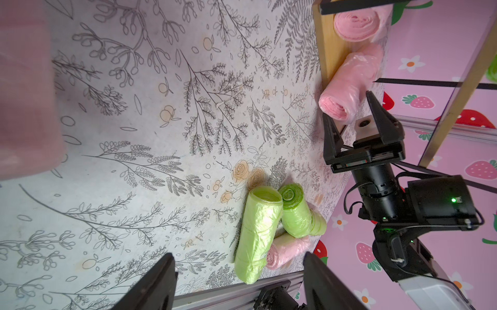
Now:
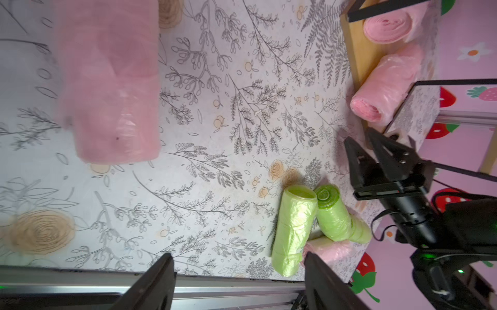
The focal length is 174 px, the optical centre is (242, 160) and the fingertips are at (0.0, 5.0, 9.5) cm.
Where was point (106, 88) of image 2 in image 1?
out of view
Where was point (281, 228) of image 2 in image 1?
[245, 234]
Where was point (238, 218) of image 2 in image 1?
[196, 229]
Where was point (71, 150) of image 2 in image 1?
out of view
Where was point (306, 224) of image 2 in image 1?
[271, 228]
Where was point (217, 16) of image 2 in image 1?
out of view
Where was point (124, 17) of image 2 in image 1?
out of view
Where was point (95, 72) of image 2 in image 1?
out of view
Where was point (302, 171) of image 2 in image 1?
[268, 171]
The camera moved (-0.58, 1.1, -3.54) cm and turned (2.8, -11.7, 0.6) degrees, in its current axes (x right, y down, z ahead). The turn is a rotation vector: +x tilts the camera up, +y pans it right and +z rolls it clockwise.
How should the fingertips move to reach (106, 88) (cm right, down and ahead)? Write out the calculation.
Match in image 1: out of view, so can't triangulate
Depth by eye: about 10.2 cm
Right of the camera: about -8.0 cm
Down from the camera: about -4.0 cm
Offset = (right, down, depth) - fingertips = (-8.0, -4.0, 10.2) - (0.0, 5.0, 9.5) = (-8.0, -9.0, 0.7) cm
Is that point where the fingertips would close? no
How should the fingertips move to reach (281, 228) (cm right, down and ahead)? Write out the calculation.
Match in image 1: (245, 234)
Lens distortion: small
Corrected for the turn = (245, 234) rotated by (-2.8, 11.7, -0.6) degrees = (283, 246)
Disparity in y = 246 - 228 = 18 px
Pixels from centre = 246 - 160 = 86 px
Depth = (focal length * move down - pixels from centre * move ahead) / disparity = (174 * 1.1 - 86 * (-3.54)) / 18 = (191.4 - (-304.44)) / 18 = 495.84 / 18 = 27.5 cm
Right of the camera: about 6.1 cm
Down from the camera: about 10.0 cm
Offset = (right, down, depth) - fingertips = (6.1, 10.0, 27.5) - (0.0, 5.0, 9.5) = (6.1, 5.0, 18.0) cm
Is that point where the fingertips would close? no
